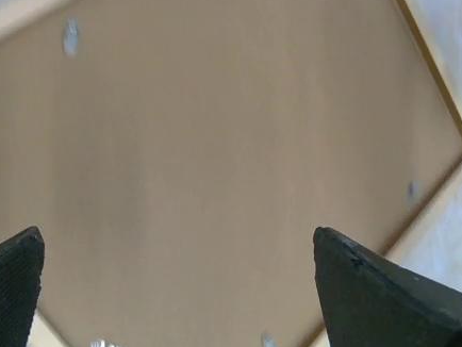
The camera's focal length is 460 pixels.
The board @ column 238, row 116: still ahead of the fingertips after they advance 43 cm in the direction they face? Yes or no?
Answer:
no
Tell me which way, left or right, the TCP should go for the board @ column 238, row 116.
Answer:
Confirmed: right.
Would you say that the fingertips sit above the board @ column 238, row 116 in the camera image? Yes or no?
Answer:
No.
